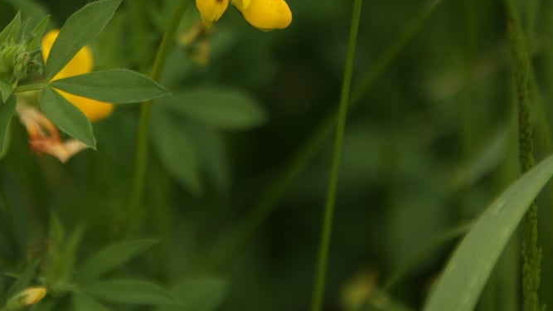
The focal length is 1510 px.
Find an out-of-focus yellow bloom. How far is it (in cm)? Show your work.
Position in the image: (73, 70)
Endpoints: (50, 31), (101, 118)
Size in the image = sqrt((101 - 50)^2 + (118 - 31)^2) = 101 px
Actual size: about 1.3 cm
Depth = focal length * actual size / size in the image = 1510 * 1.3 / 101 = 19.4 cm
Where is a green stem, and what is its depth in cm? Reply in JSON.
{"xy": [147, 113], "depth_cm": 19.5}
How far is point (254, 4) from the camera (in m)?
0.173
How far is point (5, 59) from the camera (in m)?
0.176
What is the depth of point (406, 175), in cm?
28.9
